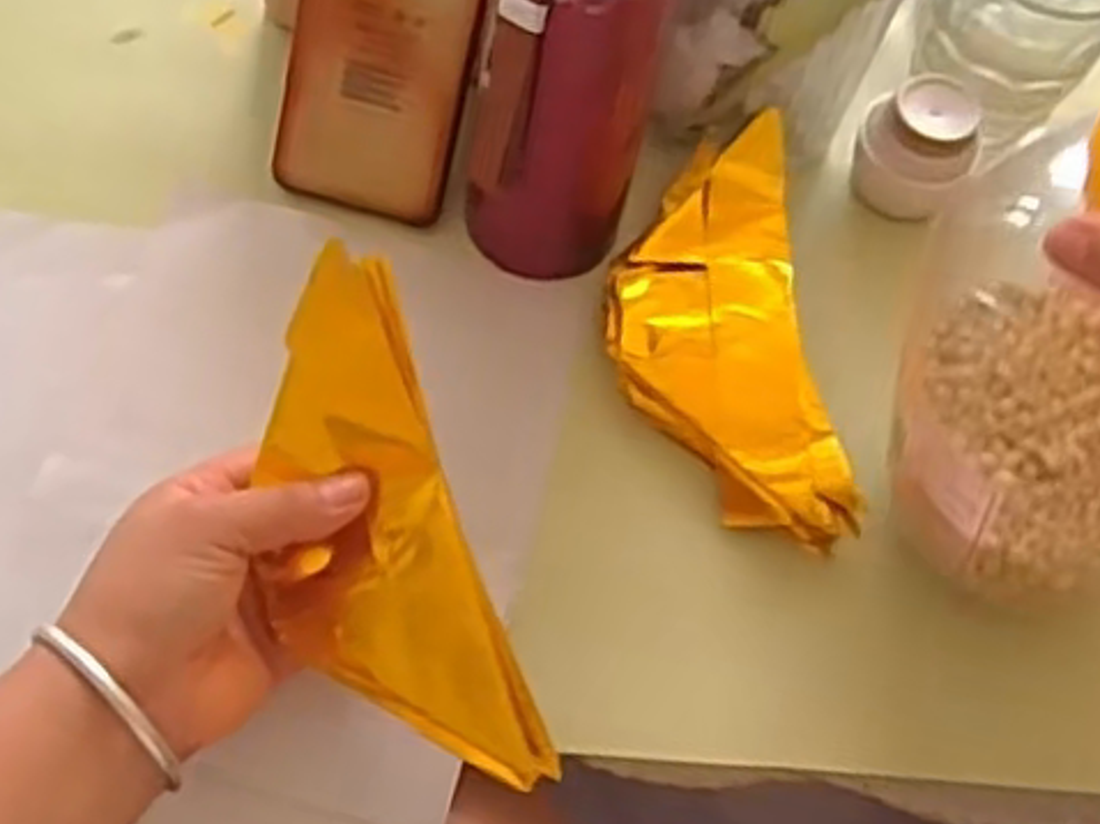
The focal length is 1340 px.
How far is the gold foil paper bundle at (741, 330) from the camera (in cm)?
55.5
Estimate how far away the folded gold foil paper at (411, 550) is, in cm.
45.9
